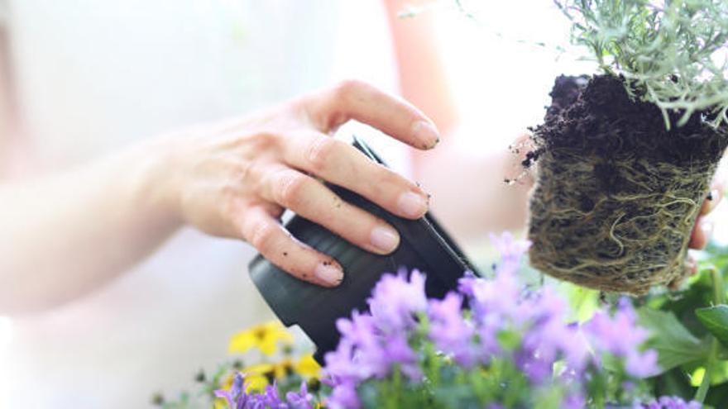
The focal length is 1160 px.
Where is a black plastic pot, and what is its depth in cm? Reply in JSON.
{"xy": [356, 268], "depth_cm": 58.9}
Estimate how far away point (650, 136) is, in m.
0.57
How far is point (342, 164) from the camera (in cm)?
61.3
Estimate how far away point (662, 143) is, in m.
0.57
